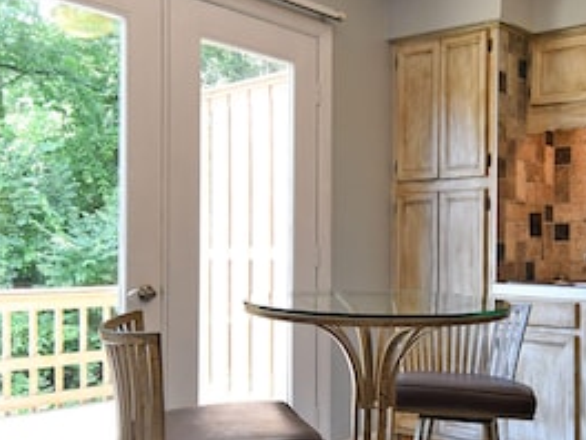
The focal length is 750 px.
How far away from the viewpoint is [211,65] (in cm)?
335

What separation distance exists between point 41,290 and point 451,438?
2133 mm

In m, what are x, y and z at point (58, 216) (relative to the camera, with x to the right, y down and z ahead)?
(-0.83, -0.01, 2.83)

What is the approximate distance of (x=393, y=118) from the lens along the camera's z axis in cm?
418

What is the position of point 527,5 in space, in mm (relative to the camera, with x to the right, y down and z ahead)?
(1231, -1119, 3861)

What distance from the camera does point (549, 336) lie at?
3409 millimetres

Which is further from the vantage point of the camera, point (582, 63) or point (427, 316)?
point (582, 63)

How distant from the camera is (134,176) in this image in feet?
9.89

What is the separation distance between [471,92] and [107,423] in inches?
92.1

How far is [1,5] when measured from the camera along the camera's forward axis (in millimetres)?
2717

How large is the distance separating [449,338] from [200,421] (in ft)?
3.85

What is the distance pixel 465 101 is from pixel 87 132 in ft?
6.27

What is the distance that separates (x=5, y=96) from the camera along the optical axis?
270 centimetres

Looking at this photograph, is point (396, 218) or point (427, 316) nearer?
point (427, 316)

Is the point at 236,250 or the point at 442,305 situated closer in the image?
the point at 442,305

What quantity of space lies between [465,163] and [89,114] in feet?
6.13

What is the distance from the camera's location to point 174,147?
3146 millimetres

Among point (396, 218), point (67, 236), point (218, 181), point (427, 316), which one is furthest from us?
point (396, 218)

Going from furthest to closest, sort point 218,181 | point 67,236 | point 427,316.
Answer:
point 218,181, point 67,236, point 427,316

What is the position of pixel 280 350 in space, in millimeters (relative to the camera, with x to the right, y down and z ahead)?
(-50, 626, 3600)

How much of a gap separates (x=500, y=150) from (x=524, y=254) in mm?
587

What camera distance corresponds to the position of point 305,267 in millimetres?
3670

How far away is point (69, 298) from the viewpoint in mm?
2805
